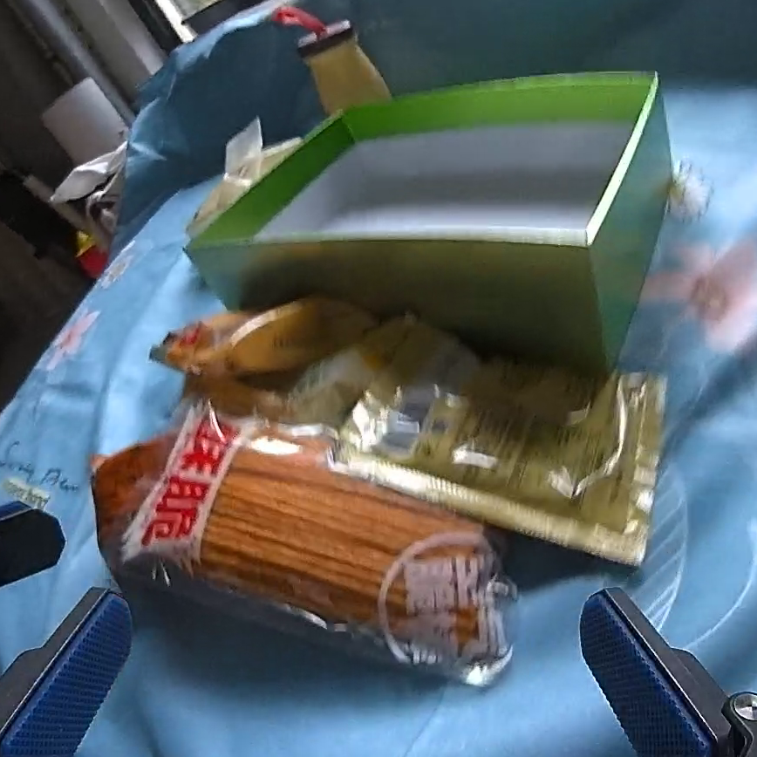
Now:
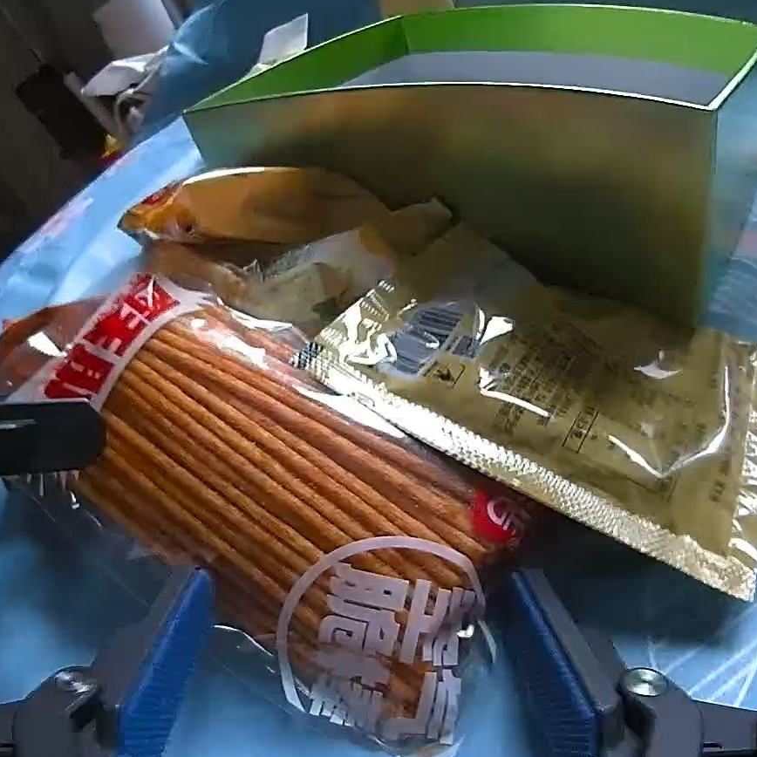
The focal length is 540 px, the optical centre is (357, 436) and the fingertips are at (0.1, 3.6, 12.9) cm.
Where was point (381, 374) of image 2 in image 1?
[385, 456]
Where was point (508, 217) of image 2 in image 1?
[456, 314]
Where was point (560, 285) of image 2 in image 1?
[500, 357]
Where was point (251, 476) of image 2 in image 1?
[329, 526]
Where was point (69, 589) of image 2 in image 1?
[218, 635]
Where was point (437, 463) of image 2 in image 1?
[435, 508]
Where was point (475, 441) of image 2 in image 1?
[454, 491]
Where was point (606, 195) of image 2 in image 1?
[524, 298]
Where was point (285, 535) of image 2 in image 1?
[365, 554]
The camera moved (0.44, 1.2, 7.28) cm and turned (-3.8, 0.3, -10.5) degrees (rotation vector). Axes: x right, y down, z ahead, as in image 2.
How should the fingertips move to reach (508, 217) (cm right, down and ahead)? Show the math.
In image 1: (456, 314)
Lens distortion: too large to triangulate
Estimated depth ≈ 16.5 cm
Right of the camera ≈ 5.0 cm
Down from the camera ≈ -7.3 cm
Offset = (right, down, depth) - fingertips = (5.0, -7.3, 16.5) - (0.1, 3.6, 12.9) = (4.9, -10.9, 3.6) cm
Would closing now pinch that exact spot? no
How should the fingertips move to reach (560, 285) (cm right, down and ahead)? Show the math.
In image 1: (500, 357)
Lens distortion: too large to triangulate
Estimated depth ≈ 17.0 cm
Right of the camera ≈ 6.9 cm
Down from the camera ≈ -5.2 cm
Offset = (right, down, depth) - fingertips = (6.9, -5.2, 17.0) - (0.1, 3.6, 12.9) = (6.8, -8.8, 4.1) cm
Would closing now pinch that exact spot? no
